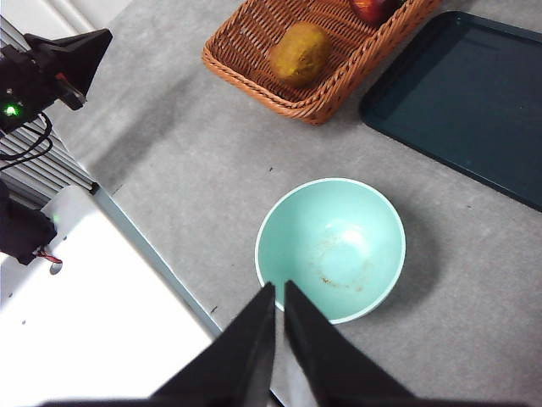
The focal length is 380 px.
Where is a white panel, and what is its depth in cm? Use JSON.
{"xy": [94, 315], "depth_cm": 41.4}
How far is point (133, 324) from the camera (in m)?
0.393
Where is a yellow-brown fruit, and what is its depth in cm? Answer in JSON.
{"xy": [301, 52], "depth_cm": 40.1}
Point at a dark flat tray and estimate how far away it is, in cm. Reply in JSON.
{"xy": [461, 94], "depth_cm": 37.2}
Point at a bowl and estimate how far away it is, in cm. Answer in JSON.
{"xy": [330, 248], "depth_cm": 35.3}
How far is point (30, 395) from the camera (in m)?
0.397
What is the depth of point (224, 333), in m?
0.089
